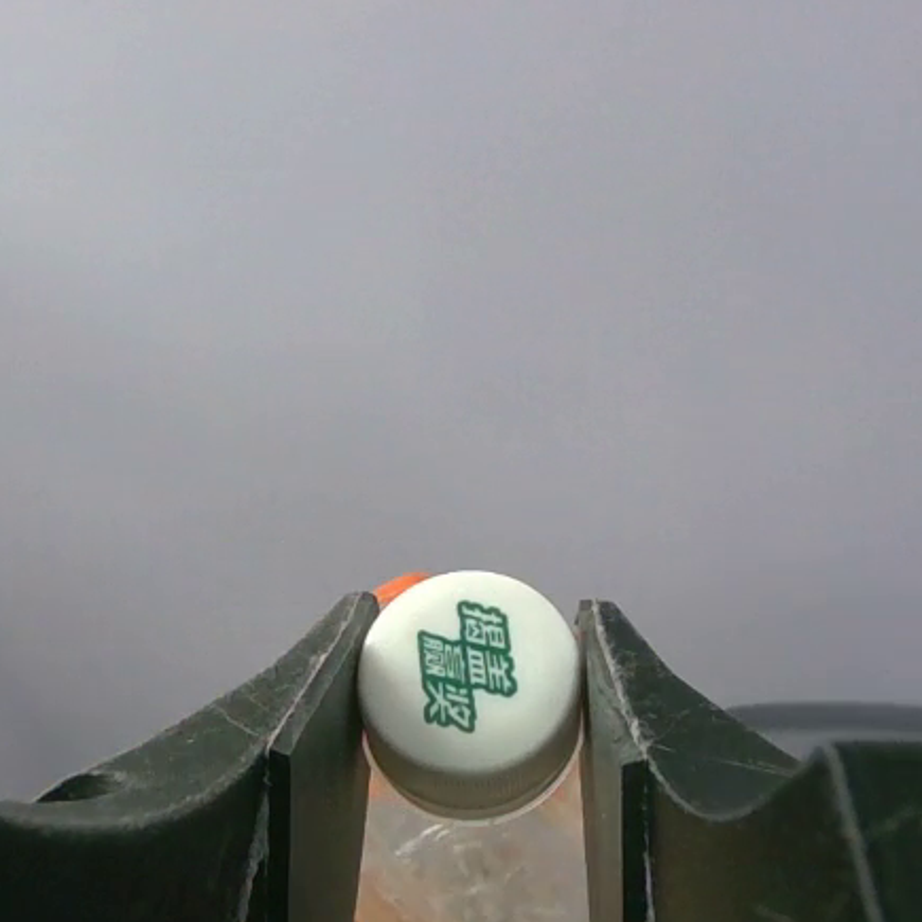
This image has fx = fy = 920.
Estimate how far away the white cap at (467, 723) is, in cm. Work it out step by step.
Physical size ≈ 3.3 cm
Endpoints: (467, 573), (467, 817)
Size in pixels = 817 - 573 = 244 px
Distance = focal length · physical size / size in pixels = 920 · 3.3 / 244 = 12.4 cm
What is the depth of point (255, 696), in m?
0.100
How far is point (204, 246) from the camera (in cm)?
64.4
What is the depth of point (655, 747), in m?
0.085
